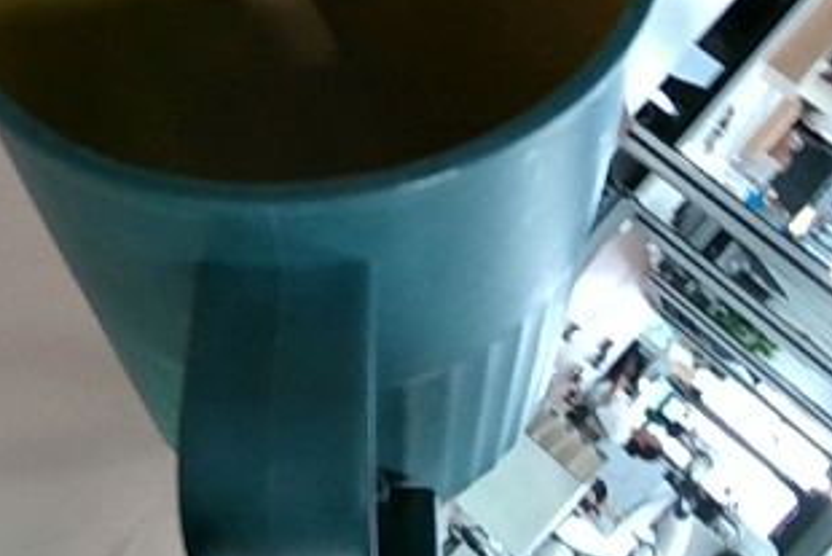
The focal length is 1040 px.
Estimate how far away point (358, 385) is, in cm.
9.8
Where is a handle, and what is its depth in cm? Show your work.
Position in the image: (277, 414)
Edges: (181, 478), (374, 475)
Span in the image = sqrt((374 - 181)^2 + (478 - 475)^2) = 193 px
Real span: about 1.8 cm
Distance = focal length * real span / span in the image = 1040 * 1.8 / 193 = 9.7 cm
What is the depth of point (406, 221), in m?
0.100
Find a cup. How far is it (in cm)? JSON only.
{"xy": [323, 261], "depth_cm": 10.2}
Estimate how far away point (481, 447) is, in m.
0.148
